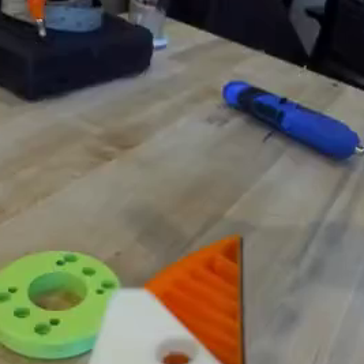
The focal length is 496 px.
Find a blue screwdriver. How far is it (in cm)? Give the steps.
Location: (292, 119)
Edges: (285, 136), (301, 104)
Span in pixels = sqrt((301 - 285)^2 + (136 - 104)^2) = 36 px
Actual span ≈ 4.7 cm
Distance = focal length * actual span / span in pixels = 496 * 4.7 / 36 = 64.8 cm
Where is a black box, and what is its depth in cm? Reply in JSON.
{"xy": [47, 47], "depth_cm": 58.1}
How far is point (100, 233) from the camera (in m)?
0.430
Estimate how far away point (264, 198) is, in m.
0.541
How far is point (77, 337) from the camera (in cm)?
31.5
